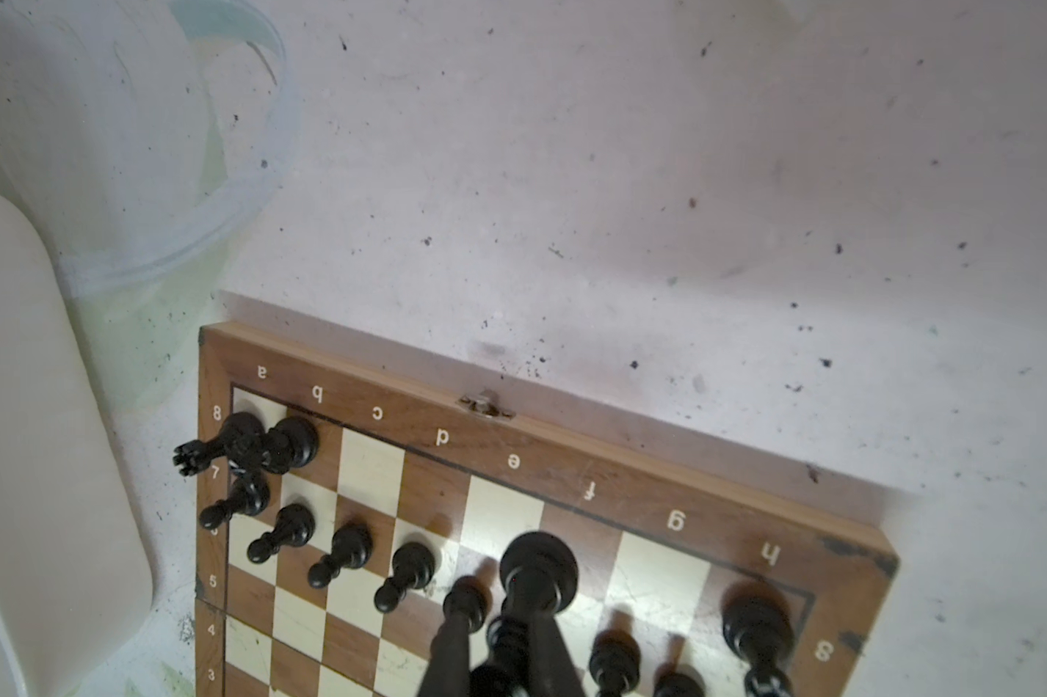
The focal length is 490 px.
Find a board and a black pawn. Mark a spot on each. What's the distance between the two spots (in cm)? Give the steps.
Board: at (310, 667), depth ≈ 20.9 cm
Black pawn: at (412, 563), depth ≈ 17.2 cm
Offset across the image ≈ 7.4 cm
Depth offset = 20.9 − 17.2 = 3.7 cm
Distance = √(offset across the image² + depth offset²) = √(7.4² + 3.7²) = 8.3 cm
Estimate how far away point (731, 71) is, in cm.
13.1
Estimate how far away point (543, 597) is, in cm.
11.2
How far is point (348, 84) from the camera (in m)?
0.168
